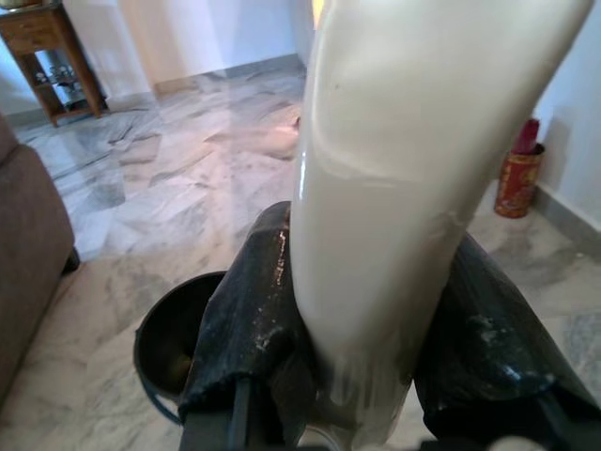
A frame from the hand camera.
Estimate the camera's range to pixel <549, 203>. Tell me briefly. In this image, the depth of pixel <549, 203> is roughly 111.1 centimeters.
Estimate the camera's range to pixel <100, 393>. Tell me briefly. In this image, the depth of pixel <100, 393> is roughly 92.5 centimeters.
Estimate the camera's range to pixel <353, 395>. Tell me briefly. In this image, the depth of pixel <353, 395> is roughly 6.5 centimeters.
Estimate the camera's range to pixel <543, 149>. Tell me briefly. In this image, the depth of pixel <543, 149> is roughly 104.1 centimeters.
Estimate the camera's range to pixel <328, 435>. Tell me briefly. In this image, the depth of pixel <328, 435> is roughly 7.3 centimeters.
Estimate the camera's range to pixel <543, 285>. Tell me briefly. In this image, the depth of pixel <543, 285> is roughly 95.8 centimeters.
